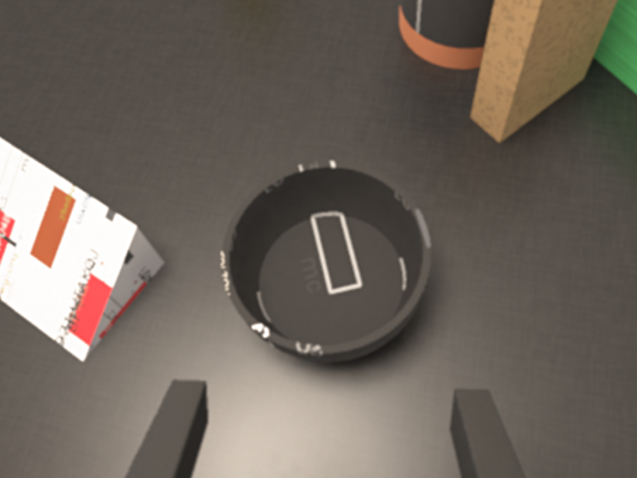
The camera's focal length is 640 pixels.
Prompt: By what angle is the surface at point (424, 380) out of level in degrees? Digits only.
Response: 0

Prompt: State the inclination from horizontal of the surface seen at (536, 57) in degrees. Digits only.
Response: 90

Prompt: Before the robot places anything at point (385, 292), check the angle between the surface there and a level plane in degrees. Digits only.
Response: 0

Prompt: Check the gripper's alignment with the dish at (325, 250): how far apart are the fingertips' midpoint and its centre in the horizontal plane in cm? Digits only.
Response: 7.2

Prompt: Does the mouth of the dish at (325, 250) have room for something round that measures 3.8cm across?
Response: Yep.

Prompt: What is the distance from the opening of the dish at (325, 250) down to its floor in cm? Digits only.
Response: 3.1

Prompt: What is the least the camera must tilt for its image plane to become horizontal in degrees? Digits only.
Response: 26

